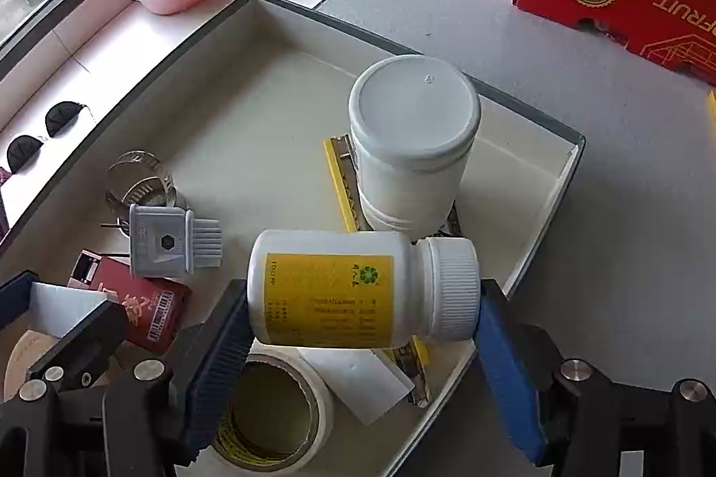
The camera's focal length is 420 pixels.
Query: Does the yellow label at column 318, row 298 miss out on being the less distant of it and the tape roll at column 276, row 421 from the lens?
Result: no
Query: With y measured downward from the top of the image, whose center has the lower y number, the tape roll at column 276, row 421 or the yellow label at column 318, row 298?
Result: the yellow label
